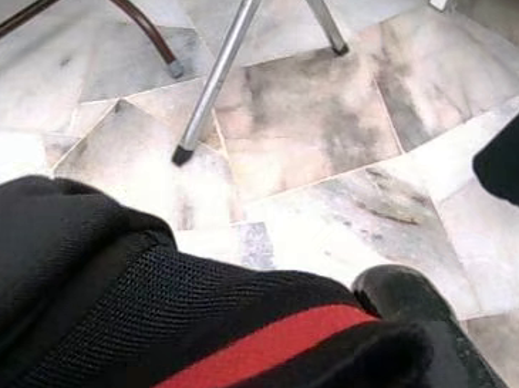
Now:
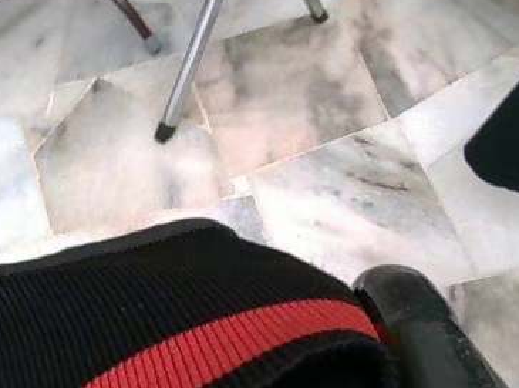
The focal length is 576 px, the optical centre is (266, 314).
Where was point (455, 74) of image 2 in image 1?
[470, 112]
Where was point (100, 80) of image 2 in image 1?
[122, 101]
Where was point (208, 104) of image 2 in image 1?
[226, 130]
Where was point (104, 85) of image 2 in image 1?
[126, 106]
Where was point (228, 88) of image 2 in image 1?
[246, 115]
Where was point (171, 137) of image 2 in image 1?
[188, 160]
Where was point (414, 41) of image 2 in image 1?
[431, 78]
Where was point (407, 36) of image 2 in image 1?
[425, 72]
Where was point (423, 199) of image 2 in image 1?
[432, 235]
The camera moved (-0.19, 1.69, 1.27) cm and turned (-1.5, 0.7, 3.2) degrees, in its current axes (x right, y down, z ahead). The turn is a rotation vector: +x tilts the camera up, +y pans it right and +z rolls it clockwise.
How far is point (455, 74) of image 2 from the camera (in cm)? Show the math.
In image 1: (470, 112)
Lens distortion: small
With the camera's turn undone = (470, 112) rotated by (1.5, -0.7, -3.2) degrees = (452, 85)
Disparity in y = 85 - 74 = 11 px
Pixels from centre = 85 - 314 = -229 px
Depth = (focal length * move down - pixels from centre * move ahead) / disparity = (576 * 1.69 - (-229) * 1.27) / 11 = (973.44 - (-290.83)) / 11 = 1264.27 / 11 = 114.9 cm
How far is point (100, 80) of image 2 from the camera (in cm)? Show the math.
In image 1: (122, 101)
Lens distortion: small
With the camera's turn undone = (122, 101) rotated by (1.5, -0.7, -3.2) degrees = (101, 92)
Disparity in y = 92 - 80 = 12 px
Pixels from centre = 92 - 314 = -222 px
Depth = (focal length * move down - pixels from centre * move ahead) / disparity = (576 * 1.69 - (-222) * 1.27) / 12 = (973.44 - (-281.94)) / 12 = 1255.38 / 12 = 104.6 cm
